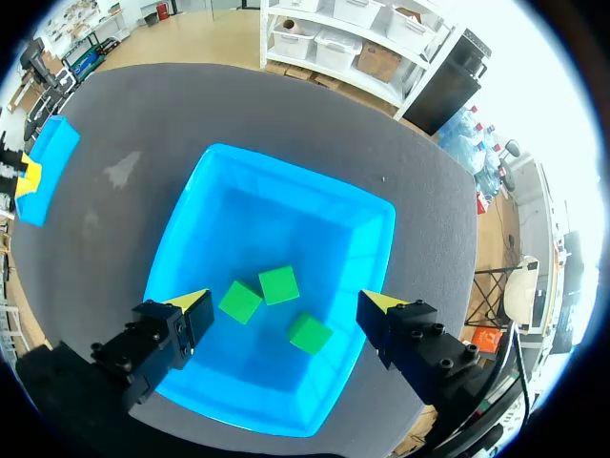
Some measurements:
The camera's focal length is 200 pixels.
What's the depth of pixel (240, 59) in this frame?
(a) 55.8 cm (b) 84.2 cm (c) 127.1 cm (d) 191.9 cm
c

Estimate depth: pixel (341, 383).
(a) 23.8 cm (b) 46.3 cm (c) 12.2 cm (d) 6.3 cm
c

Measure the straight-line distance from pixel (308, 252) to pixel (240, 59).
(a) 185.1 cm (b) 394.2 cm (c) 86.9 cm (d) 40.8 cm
a

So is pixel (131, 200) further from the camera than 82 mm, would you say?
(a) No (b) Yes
b

